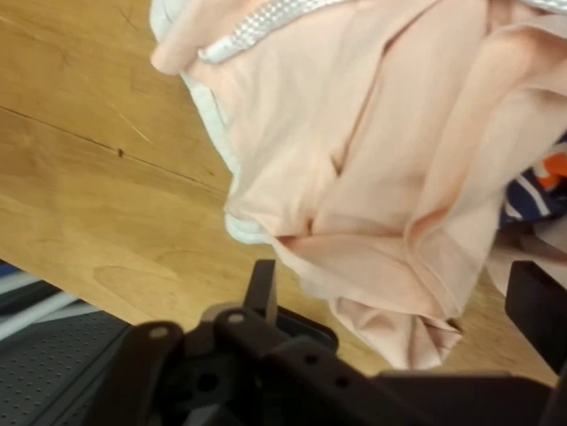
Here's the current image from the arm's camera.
Is distance camera to the peach cloth seen at x=387, y=267 smaller than 9 cm? (Y/N) Answer: N
What's farther from the viewpoint: pixel x=189, y=225 or pixel x=504, y=376? Answer: Pixel x=189, y=225, by depth.
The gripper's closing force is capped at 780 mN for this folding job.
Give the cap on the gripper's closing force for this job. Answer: 780 mN
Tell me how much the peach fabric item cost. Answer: The photo doesn't show what it cost, so I can't tell.
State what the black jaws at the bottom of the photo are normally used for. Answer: They are normally used for gripping and picking up objects.
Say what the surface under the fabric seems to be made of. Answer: It seems to be made of wood.
